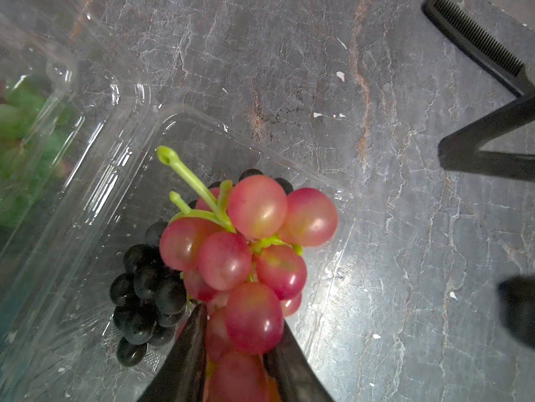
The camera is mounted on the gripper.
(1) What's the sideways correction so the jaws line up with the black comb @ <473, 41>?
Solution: Right 25.0cm.
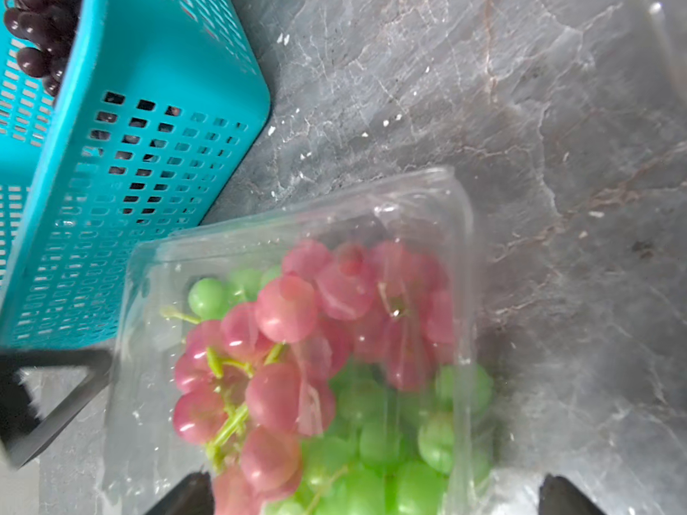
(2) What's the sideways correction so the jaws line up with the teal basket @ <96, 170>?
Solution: Left 14.3cm.
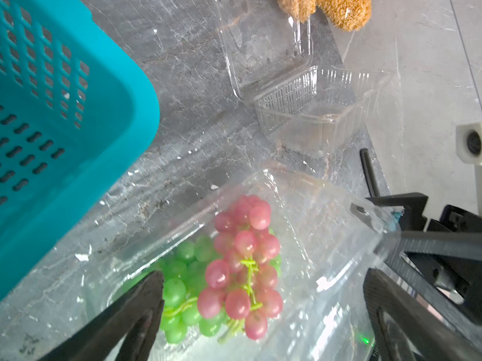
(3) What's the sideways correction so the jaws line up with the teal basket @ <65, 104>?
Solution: Left 14.7cm.
